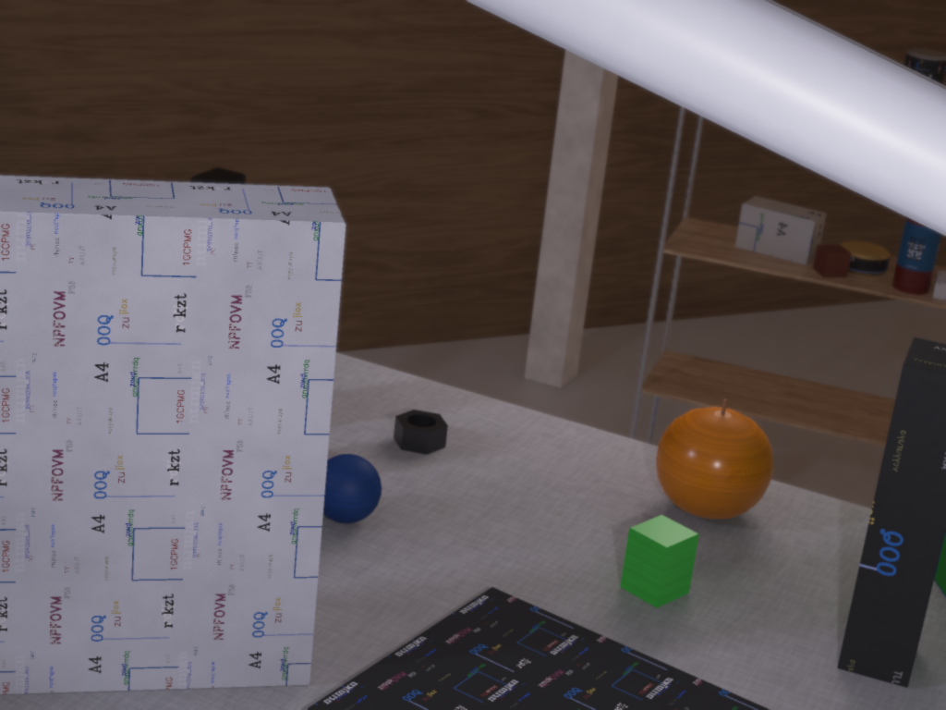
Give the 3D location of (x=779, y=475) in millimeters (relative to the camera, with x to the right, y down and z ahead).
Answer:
(593, 233, 3296)

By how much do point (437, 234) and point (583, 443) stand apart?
2.462 m

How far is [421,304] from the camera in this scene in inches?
145.11

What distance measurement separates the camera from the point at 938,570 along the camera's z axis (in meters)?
1.059

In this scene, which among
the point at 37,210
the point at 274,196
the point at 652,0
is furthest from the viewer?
the point at 274,196

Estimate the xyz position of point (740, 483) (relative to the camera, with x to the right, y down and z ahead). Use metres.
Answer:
(0.169, 0.081, 1.074)

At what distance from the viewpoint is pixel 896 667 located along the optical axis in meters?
0.944

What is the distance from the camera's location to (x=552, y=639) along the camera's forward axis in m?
0.937

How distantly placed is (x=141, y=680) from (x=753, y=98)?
484 mm

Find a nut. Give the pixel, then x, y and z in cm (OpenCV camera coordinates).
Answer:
[420, 432], at (-3.5, 5.2, 115.0)

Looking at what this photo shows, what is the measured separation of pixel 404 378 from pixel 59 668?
1.535 ft

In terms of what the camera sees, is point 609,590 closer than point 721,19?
No

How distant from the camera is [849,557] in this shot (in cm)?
108.1

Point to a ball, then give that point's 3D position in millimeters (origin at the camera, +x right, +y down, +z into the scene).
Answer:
[350, 488], at (-74, 81, 1030)

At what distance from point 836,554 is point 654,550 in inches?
6.22

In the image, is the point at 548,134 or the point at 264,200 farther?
the point at 548,134

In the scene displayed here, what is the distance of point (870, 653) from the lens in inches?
37.26

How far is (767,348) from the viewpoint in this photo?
3.922 m

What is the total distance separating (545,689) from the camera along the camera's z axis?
0.891 meters
